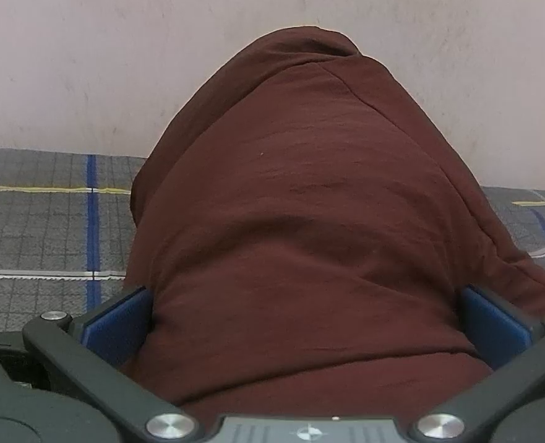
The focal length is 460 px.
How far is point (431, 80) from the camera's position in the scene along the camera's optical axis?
46.5 centimetres

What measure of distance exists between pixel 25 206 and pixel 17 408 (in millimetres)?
304

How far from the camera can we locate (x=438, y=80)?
18.36 inches

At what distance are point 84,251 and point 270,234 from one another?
21.5 cm

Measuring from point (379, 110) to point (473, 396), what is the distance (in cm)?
12.2

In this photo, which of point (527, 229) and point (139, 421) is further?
point (527, 229)

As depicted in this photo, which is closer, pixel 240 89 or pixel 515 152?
pixel 240 89

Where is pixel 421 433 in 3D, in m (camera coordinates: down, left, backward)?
(0.032, -0.022, -0.063)

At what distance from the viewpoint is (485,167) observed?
533 mm

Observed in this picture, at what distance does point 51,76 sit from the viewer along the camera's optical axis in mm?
365

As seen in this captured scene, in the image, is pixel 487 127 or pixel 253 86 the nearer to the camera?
pixel 253 86

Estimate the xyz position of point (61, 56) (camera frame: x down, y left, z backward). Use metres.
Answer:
(-0.139, 0.186, -0.360)

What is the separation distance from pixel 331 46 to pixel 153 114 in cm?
25.9

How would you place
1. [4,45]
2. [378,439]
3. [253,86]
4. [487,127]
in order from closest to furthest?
[378,439], [253,86], [4,45], [487,127]

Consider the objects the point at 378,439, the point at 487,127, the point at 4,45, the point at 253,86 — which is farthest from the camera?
the point at 487,127

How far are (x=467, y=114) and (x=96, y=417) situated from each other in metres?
0.518

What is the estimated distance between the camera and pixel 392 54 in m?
0.443

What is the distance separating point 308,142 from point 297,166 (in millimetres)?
12

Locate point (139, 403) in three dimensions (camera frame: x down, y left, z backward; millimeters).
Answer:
(31, 23, -73)

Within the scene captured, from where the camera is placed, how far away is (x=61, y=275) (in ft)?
0.889

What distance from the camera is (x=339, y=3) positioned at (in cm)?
40.6

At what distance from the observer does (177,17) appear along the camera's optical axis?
0.374 meters

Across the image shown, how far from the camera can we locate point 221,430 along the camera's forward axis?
0.065 metres
